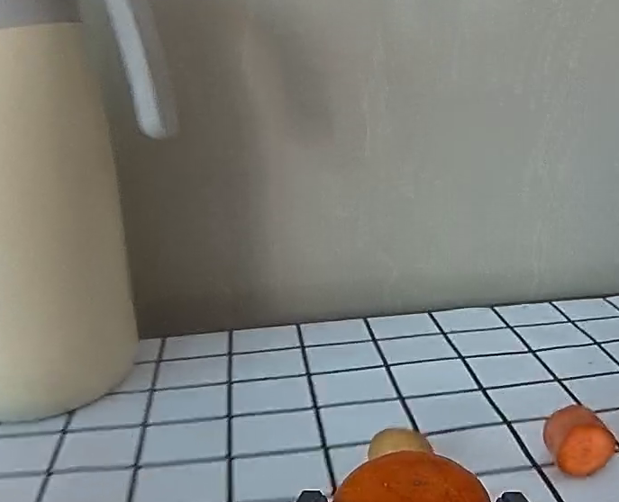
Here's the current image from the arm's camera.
The z-distance from the camera to the carrot stub located at (581,438) is 27cm.
The cream jug located at (22,227) appears at a camera distance of 33cm.
In this image, the depth of pixel (301,399) is roughly 36cm.
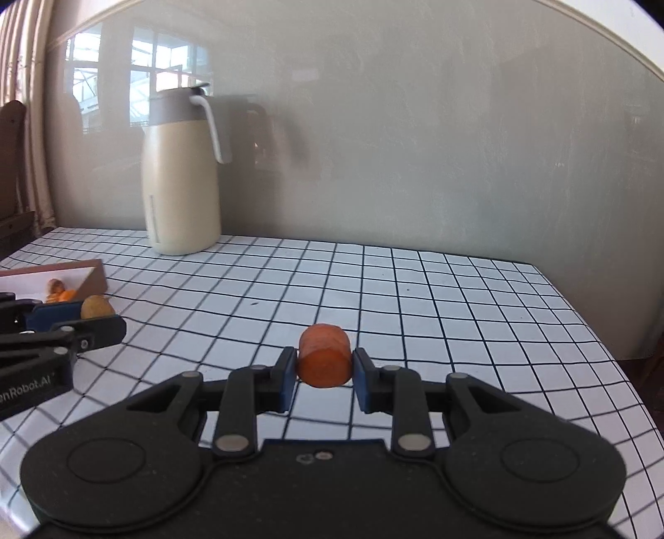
The z-distance from the camera to pixel (435,163) is 47cm.
Pixel (205,366) appears at a camera distance of 26cm.
In this image, the depth of the orange cylindrical chunk located at (325,361) is roughly 13cm.
